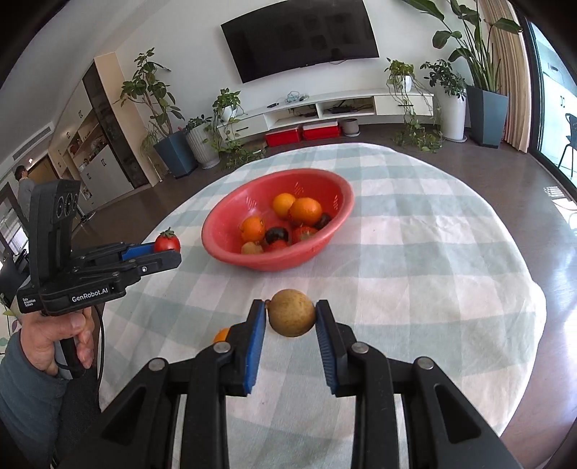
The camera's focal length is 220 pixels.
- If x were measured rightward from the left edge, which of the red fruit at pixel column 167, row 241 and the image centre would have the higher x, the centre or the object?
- the centre
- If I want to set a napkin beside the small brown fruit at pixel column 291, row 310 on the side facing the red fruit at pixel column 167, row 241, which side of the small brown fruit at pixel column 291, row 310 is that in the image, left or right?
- left
